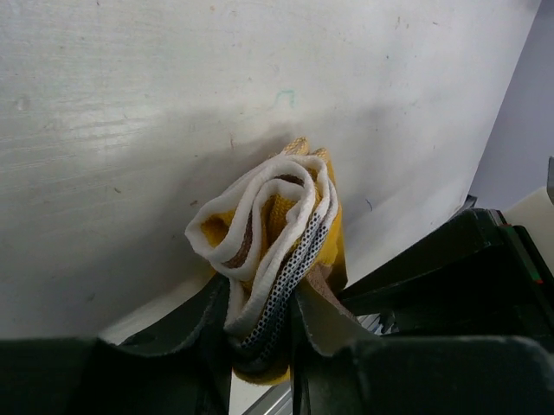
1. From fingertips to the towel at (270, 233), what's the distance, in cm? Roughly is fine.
Estimated at 3 cm.
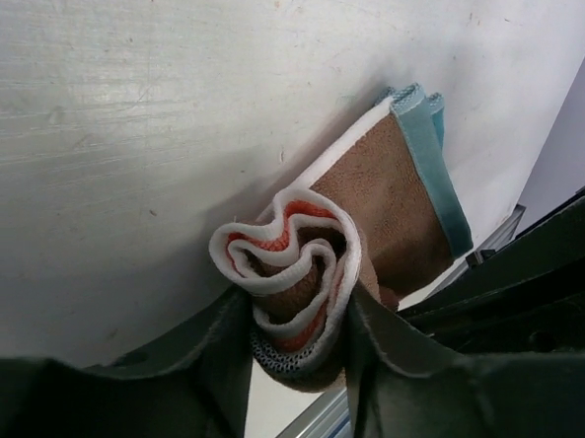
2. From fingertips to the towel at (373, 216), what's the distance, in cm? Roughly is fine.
Estimated at 5 cm.
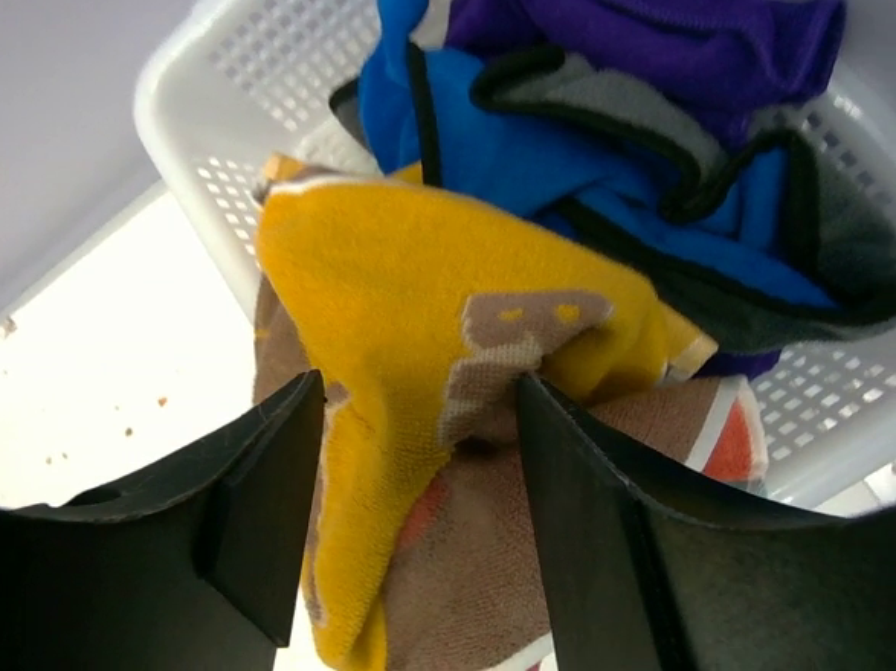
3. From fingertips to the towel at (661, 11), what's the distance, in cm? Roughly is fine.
Estimated at 19 cm.
